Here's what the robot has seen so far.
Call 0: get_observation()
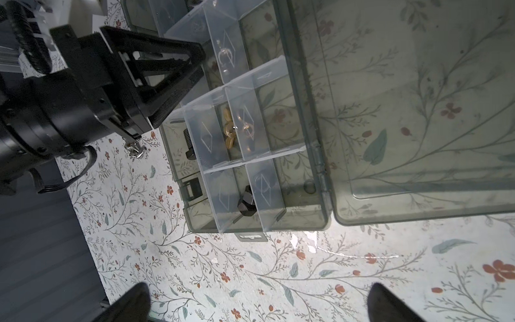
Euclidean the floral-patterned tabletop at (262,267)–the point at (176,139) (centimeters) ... 20.9
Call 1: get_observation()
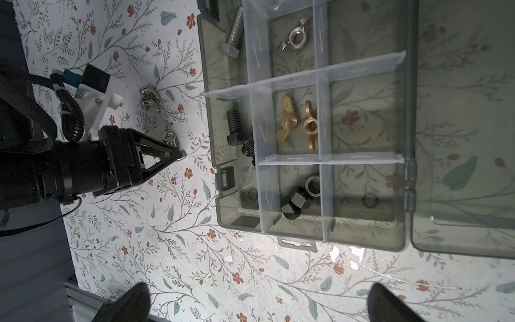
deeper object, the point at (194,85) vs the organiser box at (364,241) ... point at (194,85)
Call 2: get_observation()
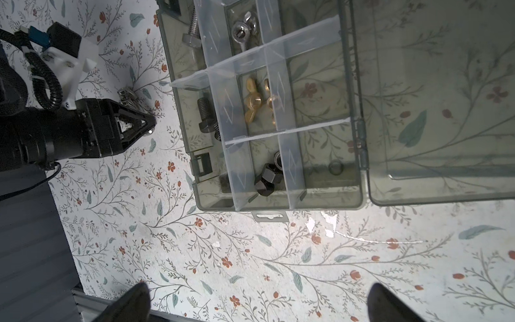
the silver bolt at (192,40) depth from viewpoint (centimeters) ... 27.3
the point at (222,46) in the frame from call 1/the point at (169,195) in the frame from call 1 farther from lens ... point at (169,195) in the frame from call 1
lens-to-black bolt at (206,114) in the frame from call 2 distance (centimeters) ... 29.0
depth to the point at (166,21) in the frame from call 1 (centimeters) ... 32.6
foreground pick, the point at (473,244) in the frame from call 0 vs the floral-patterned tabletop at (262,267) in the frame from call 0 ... point at (473,244) in the frame from call 0
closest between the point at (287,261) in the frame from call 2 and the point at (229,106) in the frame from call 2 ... point at (229,106) in the frame from call 2
